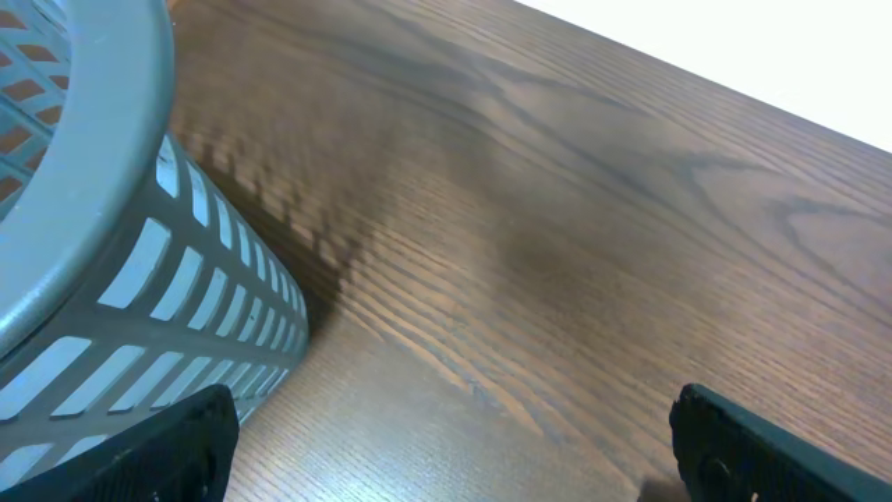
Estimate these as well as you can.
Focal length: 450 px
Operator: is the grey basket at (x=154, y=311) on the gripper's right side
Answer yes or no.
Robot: no
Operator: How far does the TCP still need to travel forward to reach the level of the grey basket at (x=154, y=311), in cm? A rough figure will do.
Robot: Roughly 5 centimetres.
